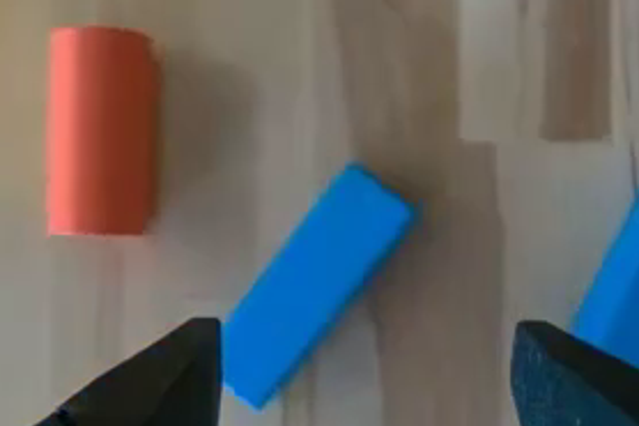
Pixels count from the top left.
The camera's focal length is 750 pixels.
Question: After a left-right flip of the picture, where would the red-orange cylinder at [106, 70] sit relative to the blue block at [357, 222]: left or right? Return JSON.
Answer: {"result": "right"}

Question: In pixel coordinates, is x of the blue block at [357, 222] minus x of the red-orange cylinder at [106, 70] negative or positive? Return JSON.
Answer: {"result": "positive"}

